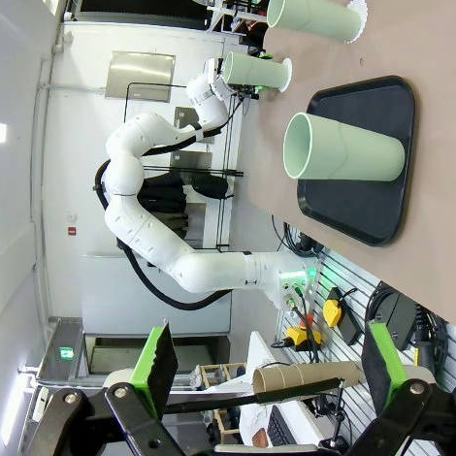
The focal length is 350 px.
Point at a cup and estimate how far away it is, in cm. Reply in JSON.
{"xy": [323, 149], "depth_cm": 41.5}
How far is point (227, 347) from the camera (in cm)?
465.8
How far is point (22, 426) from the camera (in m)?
2.846
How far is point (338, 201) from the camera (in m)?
0.647
